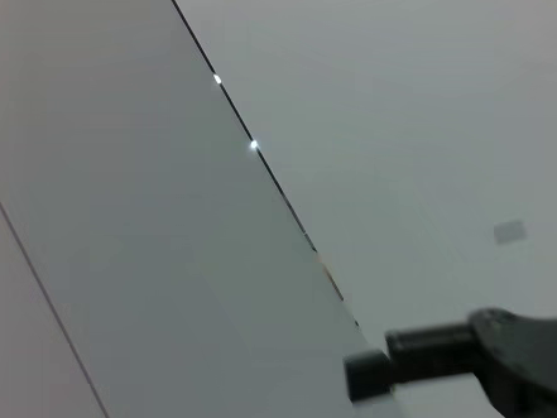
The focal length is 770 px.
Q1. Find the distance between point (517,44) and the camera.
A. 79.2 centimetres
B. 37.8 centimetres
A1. A.

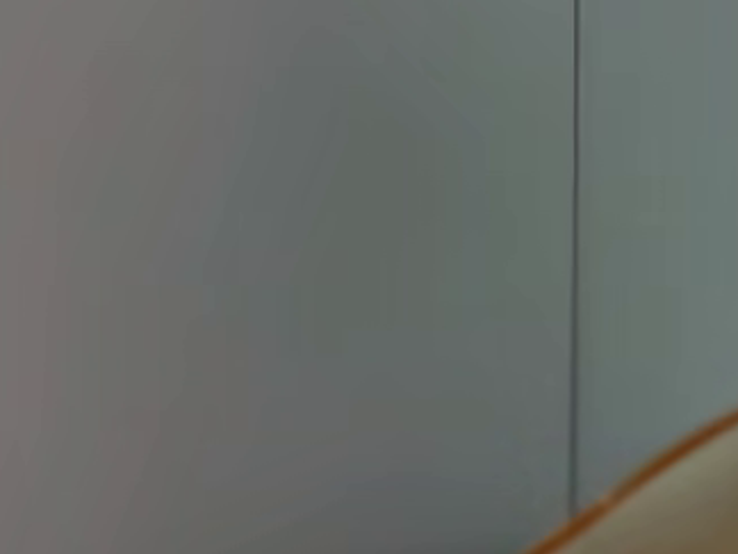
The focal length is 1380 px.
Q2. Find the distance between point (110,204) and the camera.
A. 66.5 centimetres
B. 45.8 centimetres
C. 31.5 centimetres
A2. B.

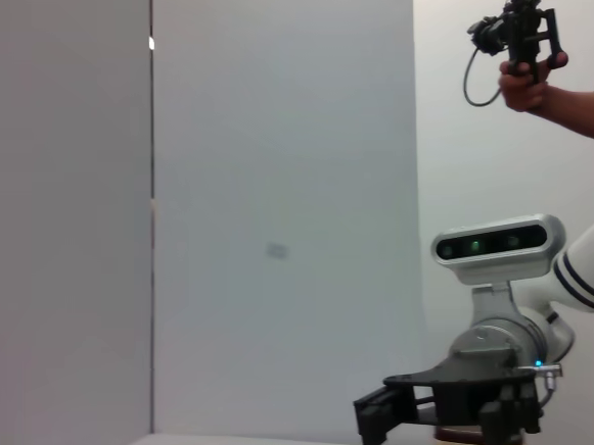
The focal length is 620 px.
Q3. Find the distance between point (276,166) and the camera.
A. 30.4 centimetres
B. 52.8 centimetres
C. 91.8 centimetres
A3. C.

